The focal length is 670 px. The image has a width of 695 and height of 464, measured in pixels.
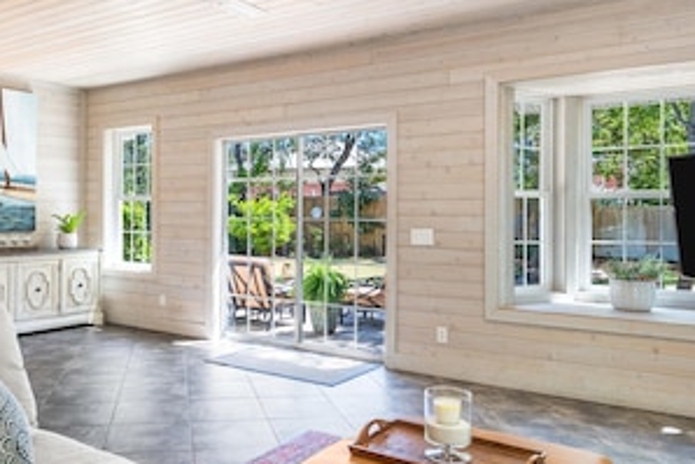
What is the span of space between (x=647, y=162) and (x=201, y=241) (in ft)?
12.4

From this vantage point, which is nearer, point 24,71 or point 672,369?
point 672,369

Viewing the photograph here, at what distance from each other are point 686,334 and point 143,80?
516 centimetres

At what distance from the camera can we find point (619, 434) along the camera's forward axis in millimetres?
3958

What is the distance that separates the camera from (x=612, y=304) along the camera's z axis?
4852 millimetres

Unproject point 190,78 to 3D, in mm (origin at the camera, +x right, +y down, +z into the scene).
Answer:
(-1565, -1513, 6328)

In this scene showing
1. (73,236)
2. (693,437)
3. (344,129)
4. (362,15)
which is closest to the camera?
(693,437)

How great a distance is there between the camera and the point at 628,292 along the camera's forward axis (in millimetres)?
4752

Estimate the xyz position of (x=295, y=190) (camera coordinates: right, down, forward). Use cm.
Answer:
(-51, -39, 598)

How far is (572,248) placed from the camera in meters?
5.19

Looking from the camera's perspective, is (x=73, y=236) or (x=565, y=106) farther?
(x=73, y=236)

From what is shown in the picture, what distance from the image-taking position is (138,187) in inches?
273

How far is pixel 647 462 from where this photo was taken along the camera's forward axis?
140 inches

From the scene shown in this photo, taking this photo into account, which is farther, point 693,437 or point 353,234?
point 353,234

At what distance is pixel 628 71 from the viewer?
14.7ft

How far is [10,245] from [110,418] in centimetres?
344

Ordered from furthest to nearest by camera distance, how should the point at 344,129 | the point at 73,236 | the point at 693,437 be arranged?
the point at 73,236 > the point at 344,129 > the point at 693,437

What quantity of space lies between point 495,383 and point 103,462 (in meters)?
3.46

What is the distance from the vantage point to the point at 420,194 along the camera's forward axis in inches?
204

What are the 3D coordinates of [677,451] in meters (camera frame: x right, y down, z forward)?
(1.66, 1.12, 3.74)

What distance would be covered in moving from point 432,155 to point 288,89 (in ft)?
4.91

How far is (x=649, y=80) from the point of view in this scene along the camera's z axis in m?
4.67

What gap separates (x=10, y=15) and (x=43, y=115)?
7.98ft
